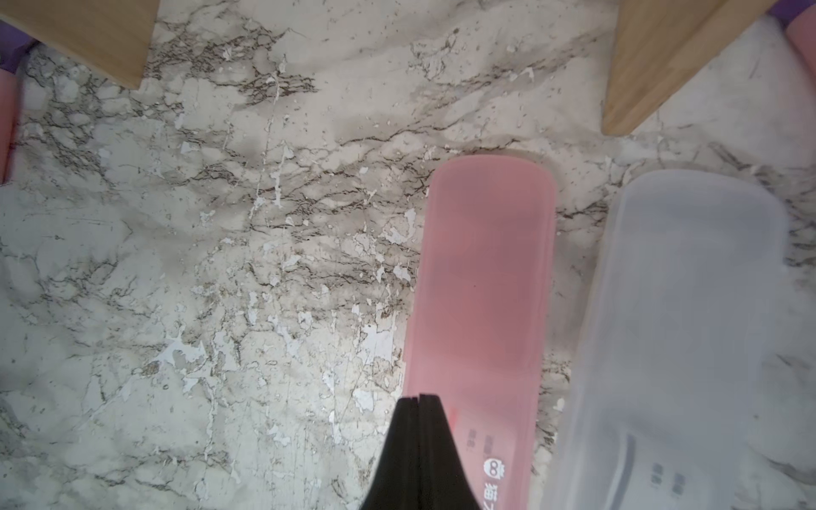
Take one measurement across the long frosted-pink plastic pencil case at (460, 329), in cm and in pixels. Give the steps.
Real span ≈ 8.2 cm
Edge pixels: (409, 324), (544, 338)
Span in the image = √((544 − 409)² + (338 − 324)²) = 136 px
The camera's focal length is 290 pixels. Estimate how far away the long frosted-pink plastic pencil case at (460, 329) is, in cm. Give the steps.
Distance from the camera = focal length × real span ÷ span in the image = 290 × 8.2 ÷ 136 = 17.5 cm
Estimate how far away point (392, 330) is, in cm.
19.2
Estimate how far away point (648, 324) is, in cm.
15.9
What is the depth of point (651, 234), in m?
0.159
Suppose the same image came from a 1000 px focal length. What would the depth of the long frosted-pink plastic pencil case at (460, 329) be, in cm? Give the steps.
Distance from the camera = focal length × real span ÷ span in the image = 1000 × 8.2 ÷ 136 = 60.3 cm
